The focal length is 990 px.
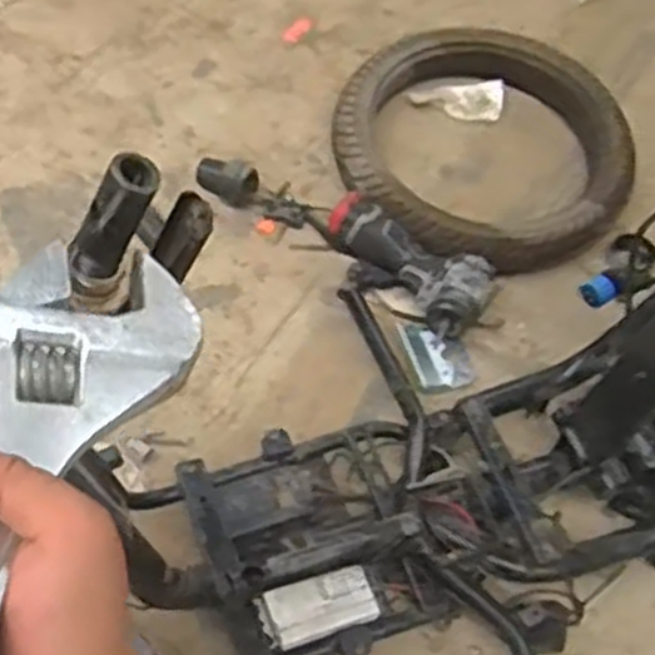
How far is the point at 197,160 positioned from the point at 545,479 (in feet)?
1.91

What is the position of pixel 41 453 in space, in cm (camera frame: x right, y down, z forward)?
(-10.9, 4.8, 36.6)

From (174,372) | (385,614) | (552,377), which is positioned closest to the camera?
(174,372)

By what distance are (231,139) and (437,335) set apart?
15.14 inches

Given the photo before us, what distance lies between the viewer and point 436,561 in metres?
0.94

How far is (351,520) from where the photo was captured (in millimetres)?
989

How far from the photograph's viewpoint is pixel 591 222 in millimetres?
1211

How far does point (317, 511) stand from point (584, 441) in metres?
0.26

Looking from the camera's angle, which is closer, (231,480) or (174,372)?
(174,372)

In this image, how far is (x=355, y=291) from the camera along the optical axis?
1.16 metres

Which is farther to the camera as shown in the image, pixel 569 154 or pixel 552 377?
pixel 569 154

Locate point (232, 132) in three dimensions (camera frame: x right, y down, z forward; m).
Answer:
(-0.124, -0.248, 1.291)

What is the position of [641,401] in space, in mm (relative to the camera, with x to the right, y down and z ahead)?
(278, 69, 920)

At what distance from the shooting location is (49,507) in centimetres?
32.8

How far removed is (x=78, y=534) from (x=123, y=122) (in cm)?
102.9

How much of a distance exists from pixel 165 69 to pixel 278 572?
74.5cm

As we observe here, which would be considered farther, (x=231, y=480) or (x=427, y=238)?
(x=427, y=238)

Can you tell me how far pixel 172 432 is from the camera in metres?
1.04

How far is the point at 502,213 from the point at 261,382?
398 millimetres

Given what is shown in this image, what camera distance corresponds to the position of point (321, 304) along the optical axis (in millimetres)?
1178

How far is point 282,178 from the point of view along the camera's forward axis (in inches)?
49.52

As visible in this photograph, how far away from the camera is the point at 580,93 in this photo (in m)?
1.33

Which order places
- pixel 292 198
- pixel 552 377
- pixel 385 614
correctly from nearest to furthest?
1. pixel 385 614
2. pixel 552 377
3. pixel 292 198
